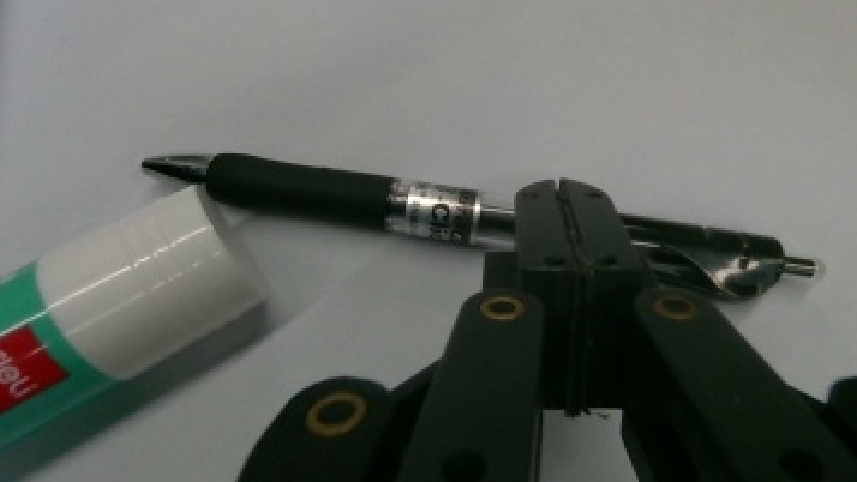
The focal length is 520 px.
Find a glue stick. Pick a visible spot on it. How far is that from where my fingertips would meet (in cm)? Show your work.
Where the fingertips would meet: pixel (546, 229), depth: about 11.4 cm
Glue stick: pixel (128, 293), depth: about 8.4 cm
Ahead = object depth - fingertip depth = 8.4 - 11.4 = -3.0 cm
Right of the fingertips: about -7.0 cm
Down from the fingertips: about 0.9 cm
Distance = sqrt(ahead^2 + right^2 + down^2) = sqrt((-3.0)^2 + (-7.0)^2 + 0.9^2) = 7.7 cm
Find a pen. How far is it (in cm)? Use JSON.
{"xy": [726, 262], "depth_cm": 9.9}
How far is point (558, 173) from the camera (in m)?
0.129
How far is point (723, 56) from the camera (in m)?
0.153
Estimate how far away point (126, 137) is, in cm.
12.3
